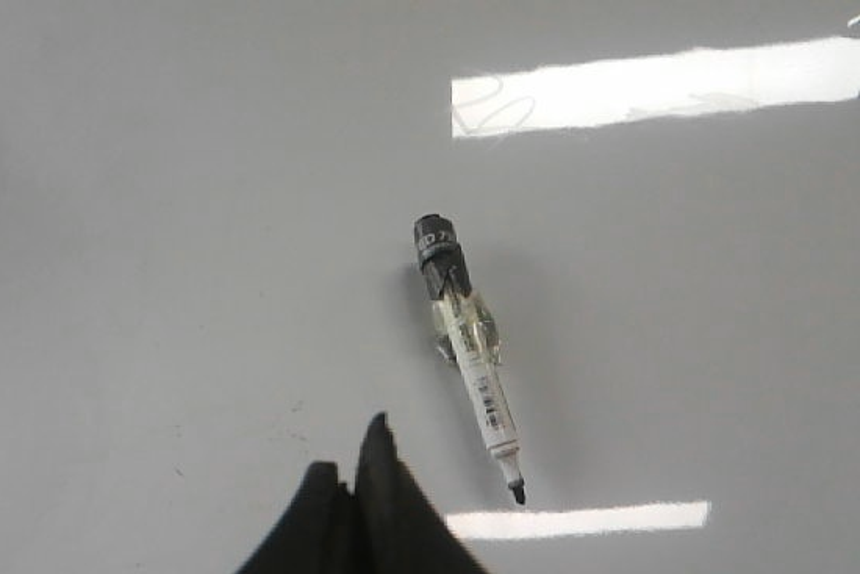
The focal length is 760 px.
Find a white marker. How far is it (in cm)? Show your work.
Pixel: (462, 319)
Endpoints: (438, 216), (496, 461)
Size in the image = sqrt((496 - 438)^2 + (461 - 216)^2) = 252 px
Actual size ≈ 11.6 cm
Depth = focal length * actual size / size in the image = 760 * 11.6 / 252 = 35.0 cm
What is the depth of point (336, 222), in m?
0.394
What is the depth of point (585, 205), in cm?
39.0
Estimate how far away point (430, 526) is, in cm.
9.9
